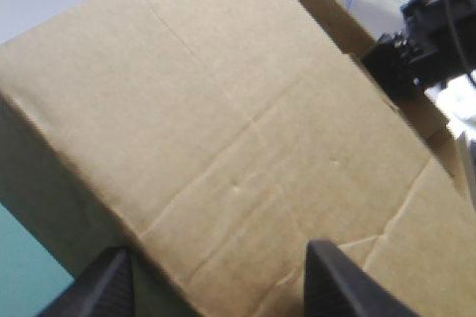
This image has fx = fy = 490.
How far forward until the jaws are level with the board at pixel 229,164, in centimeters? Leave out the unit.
2.5
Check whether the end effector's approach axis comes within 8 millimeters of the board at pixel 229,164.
no
